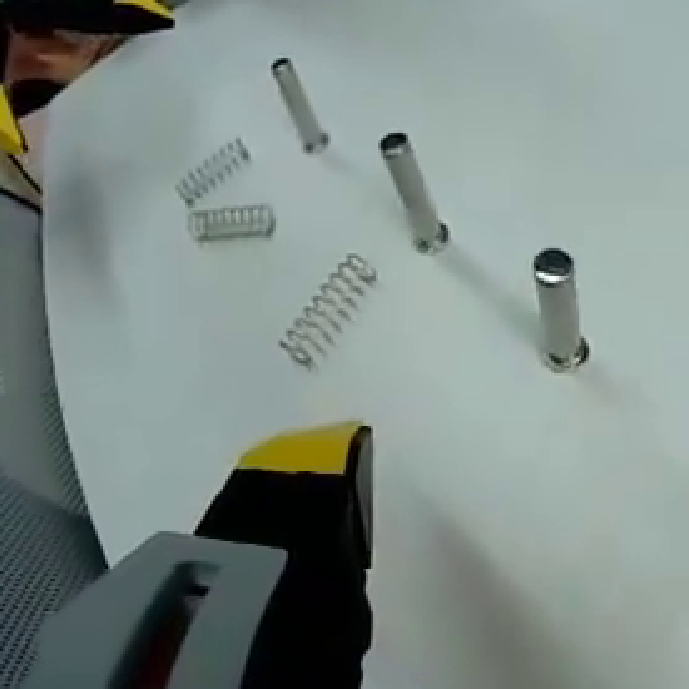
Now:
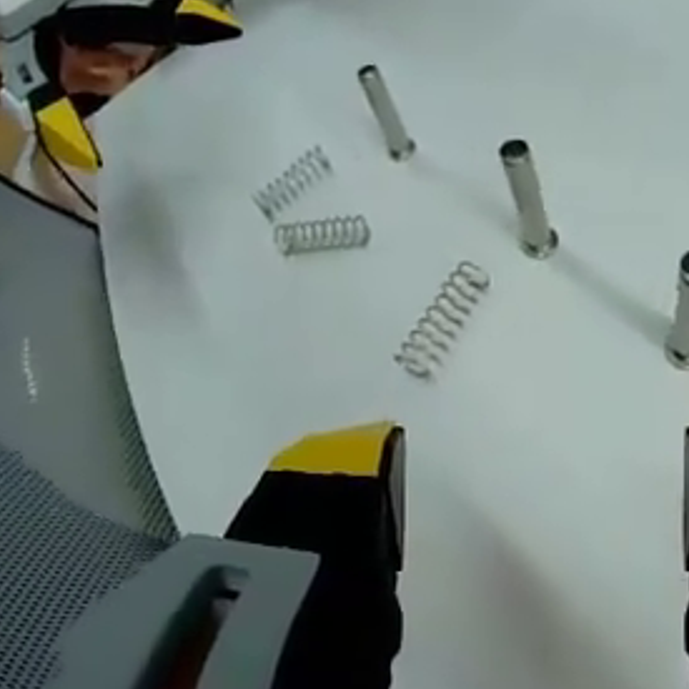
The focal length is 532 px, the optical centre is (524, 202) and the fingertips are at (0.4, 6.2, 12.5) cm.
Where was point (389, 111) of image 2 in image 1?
[302, 104]
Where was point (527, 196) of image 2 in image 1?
[412, 190]
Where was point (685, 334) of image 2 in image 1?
[557, 336]
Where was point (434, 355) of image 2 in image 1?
[317, 344]
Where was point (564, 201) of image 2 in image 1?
[460, 197]
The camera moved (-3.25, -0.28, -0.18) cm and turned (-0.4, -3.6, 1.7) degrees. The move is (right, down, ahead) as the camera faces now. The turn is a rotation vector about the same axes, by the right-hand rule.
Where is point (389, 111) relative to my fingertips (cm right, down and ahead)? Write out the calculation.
Match in image 1: (302, 104)
Lens distortion: too large to triangulate
Estimated depth ≈ 27.9 cm
Right of the camera ≈ -7.3 cm
Down from the camera ≈ -4.9 cm
From the fingertips = (right, down, depth) - fingertips = (-7.3, -4.9, 27.9) - (0.4, 6.2, 12.5) = (-7.7, -11.1, 15.4) cm
Would the fingertips close on that exact spot? no
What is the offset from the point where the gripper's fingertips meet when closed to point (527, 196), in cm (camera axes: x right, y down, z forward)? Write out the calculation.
Match in image 1: (412, 190)
Lens distortion: small
Without the rotation = (412, 190) rotated by (0.4, 3.6, -1.7) degrees = (446, 189)
Disparity in x = 446 - 527 = -81 px
Pixels from centre = 446 - 524 = -78 px
Depth = (focal length × move right - pixels from centre × move ahead) / disparity = (532 × (-3.25) - (-78) × (-0.18)) / (-81) = (-1729 - 14.04) / (-81) = -1743.04 / (-81) = 21.5 cm
Right of the camera = (x - centre x) × depth / focal length = (527 - 524) × 21.5 / 532 = 0.1 cm
Down from the camera = (y - centre y) × depth / focal length = (196 - 202) × 21.5 / 532 = -0.2 cm
From the fingertips = (right, down, depth) - fingertips = (0.1, -0.2, 21.5) - (0.4, 6.2, 12.5) = (-0.3, -6.4, 9.0) cm
Would the fingertips close on that exact spot? no
